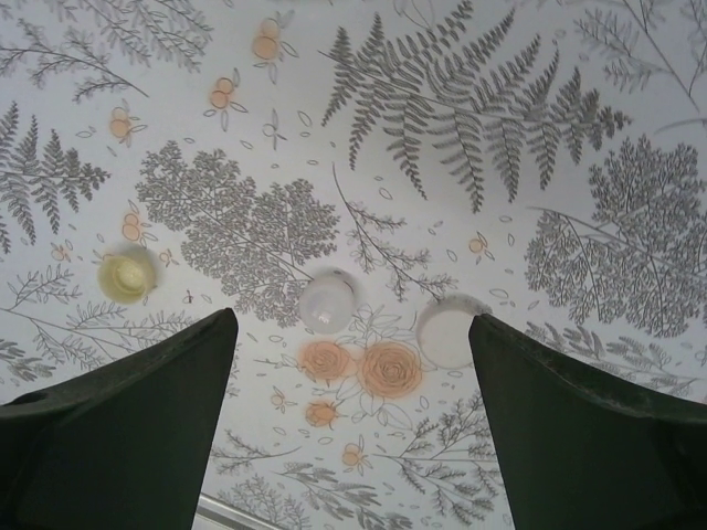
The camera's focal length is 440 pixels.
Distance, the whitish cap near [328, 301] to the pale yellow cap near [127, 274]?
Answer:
approx. 0.119 m
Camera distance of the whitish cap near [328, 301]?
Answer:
approx. 0.250 m
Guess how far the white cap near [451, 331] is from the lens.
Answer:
approx. 0.243 m
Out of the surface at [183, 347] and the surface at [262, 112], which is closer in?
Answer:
the surface at [183, 347]
